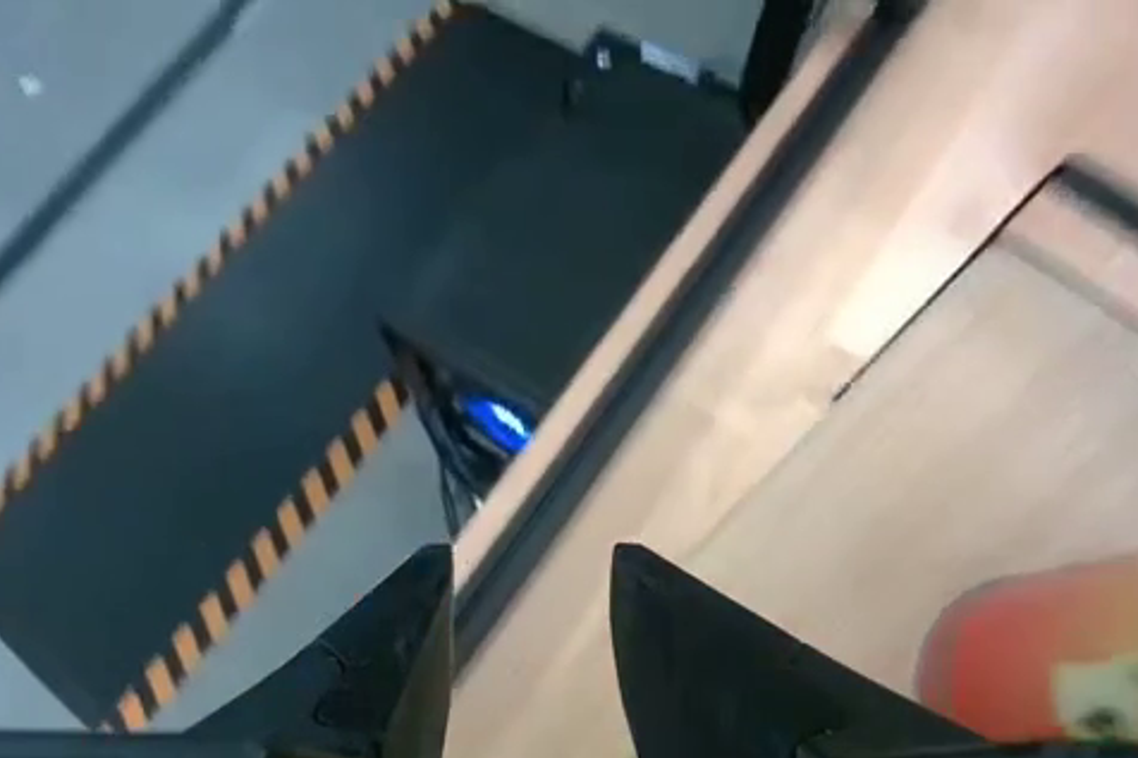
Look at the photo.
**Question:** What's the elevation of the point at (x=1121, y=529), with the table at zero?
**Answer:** ~0.000 m.

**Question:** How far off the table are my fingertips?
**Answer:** ~0.108 m.

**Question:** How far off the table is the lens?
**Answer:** ~0.218 m.

